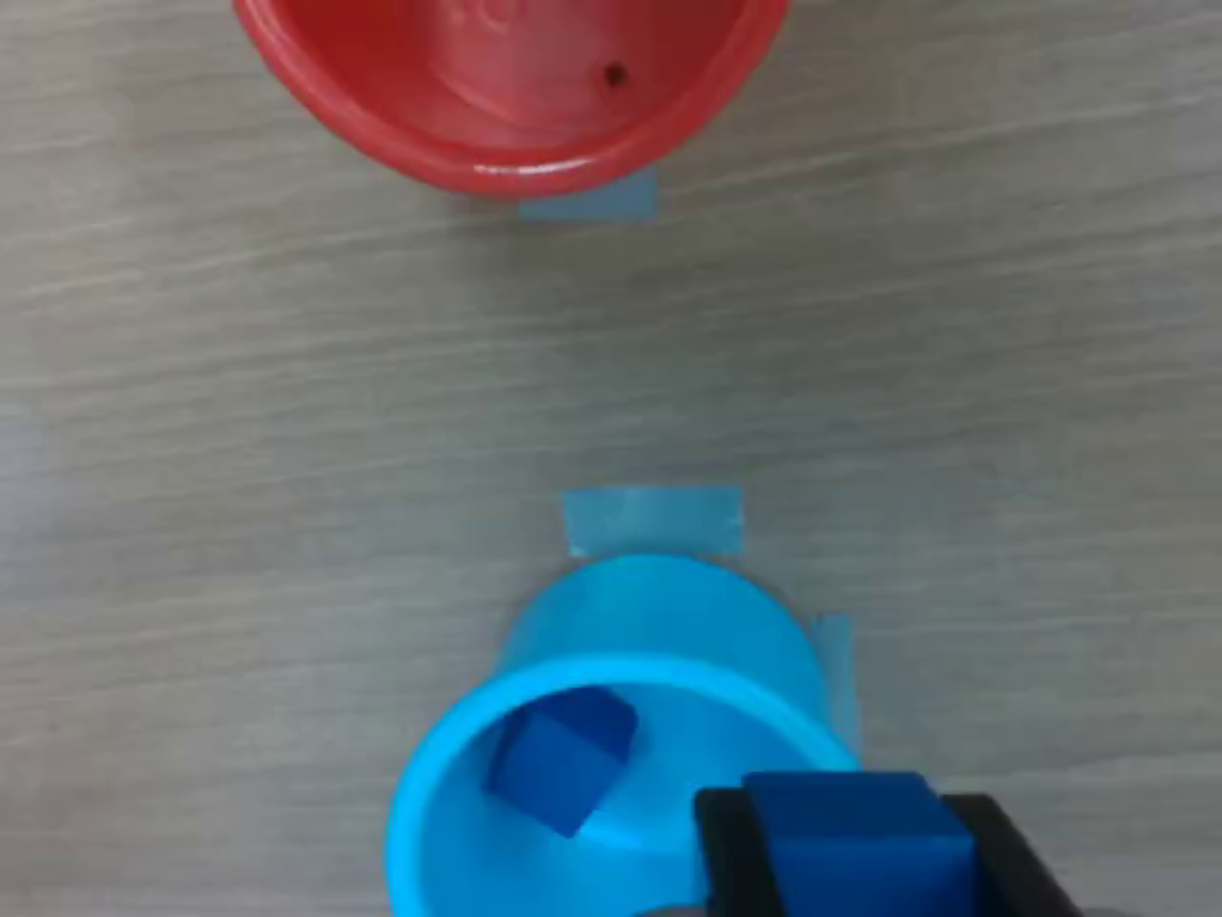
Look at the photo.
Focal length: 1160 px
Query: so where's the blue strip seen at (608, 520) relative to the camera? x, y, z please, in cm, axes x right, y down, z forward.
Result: (0.0, 1.4, 28.7)
